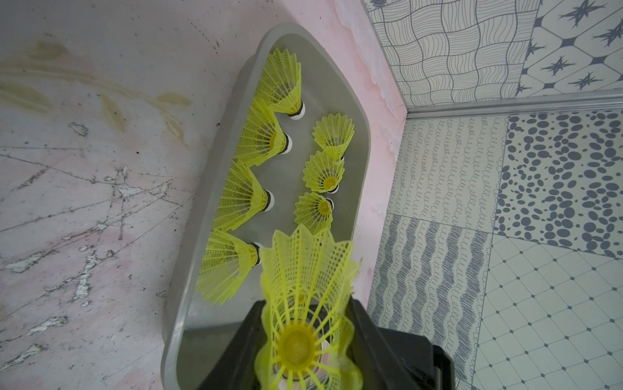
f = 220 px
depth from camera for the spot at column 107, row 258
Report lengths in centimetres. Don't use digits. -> Seventeen centimetres
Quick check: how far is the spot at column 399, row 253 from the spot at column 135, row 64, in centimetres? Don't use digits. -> Seventy-four centimetres
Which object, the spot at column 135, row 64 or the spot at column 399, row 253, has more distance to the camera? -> The spot at column 399, row 253
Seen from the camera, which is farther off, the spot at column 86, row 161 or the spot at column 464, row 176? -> The spot at column 464, row 176
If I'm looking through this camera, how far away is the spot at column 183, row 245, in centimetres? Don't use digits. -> Twenty centimetres
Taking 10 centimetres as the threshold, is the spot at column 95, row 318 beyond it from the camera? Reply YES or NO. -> YES
